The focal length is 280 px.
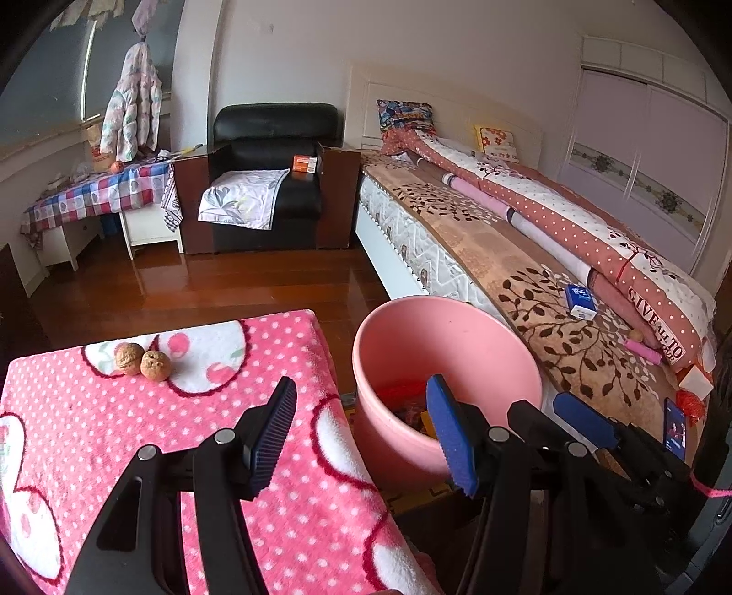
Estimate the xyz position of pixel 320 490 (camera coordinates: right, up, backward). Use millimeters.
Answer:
(-37, -150, -199)

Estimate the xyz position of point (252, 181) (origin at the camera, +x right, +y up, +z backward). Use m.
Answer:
(-0.548, 0.636, -1.213)

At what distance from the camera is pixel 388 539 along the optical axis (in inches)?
6.45

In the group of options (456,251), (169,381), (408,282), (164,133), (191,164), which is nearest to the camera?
(169,381)

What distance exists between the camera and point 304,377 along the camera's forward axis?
0.281 meters

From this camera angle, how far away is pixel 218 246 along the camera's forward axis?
132.2cm

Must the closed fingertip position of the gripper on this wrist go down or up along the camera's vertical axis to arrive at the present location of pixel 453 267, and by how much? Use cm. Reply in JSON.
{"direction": "up", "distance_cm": 13.9}

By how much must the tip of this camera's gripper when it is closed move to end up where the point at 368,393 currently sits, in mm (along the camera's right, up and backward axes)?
(5, -38, -111)

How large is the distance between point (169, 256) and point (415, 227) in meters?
1.360

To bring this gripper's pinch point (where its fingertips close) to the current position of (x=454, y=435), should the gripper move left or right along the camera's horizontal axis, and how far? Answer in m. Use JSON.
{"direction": "right", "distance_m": 0.030}

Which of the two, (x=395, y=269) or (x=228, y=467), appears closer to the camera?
(x=228, y=467)

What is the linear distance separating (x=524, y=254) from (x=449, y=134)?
5.259 feet

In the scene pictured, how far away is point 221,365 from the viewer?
279 mm

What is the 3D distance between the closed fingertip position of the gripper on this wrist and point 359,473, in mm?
130

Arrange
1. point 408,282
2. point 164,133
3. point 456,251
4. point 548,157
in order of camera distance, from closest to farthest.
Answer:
1. point 456,251
2. point 408,282
3. point 164,133
4. point 548,157

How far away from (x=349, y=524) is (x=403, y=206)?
0.893 meters

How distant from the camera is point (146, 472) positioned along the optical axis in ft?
0.170

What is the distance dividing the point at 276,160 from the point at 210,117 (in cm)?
67.1

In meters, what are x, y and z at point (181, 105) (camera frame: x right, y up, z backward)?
(-1.204, 1.354, -1.188)

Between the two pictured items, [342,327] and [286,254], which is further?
[286,254]

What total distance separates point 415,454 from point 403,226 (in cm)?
80.2

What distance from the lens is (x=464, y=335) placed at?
0.393 metres

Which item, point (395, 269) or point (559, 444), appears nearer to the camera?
point (559, 444)

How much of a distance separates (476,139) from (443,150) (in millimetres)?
1011

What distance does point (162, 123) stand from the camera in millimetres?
1212

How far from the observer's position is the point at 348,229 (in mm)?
1448

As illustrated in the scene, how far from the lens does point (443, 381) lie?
0.364 feet
